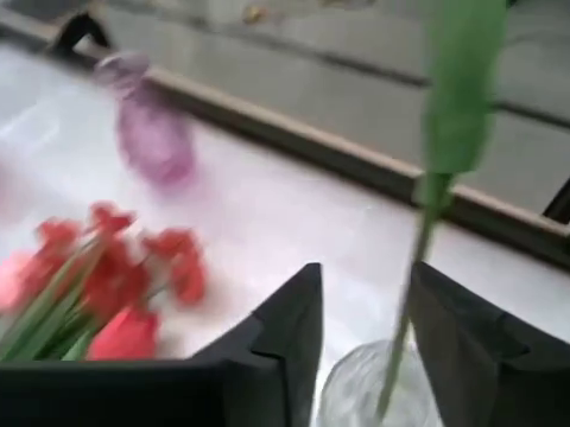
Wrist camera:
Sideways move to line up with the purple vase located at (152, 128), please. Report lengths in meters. Left by 0.158 meters
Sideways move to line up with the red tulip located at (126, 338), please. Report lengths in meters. Left by 0.138 meters
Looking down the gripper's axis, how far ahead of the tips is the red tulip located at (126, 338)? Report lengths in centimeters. 9.9 centimeters
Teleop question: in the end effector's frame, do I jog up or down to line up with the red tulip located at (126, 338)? Down
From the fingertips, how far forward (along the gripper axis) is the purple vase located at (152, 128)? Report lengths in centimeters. 22.4 centimeters
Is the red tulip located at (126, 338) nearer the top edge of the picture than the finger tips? No
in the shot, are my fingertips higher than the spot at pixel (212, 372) Yes
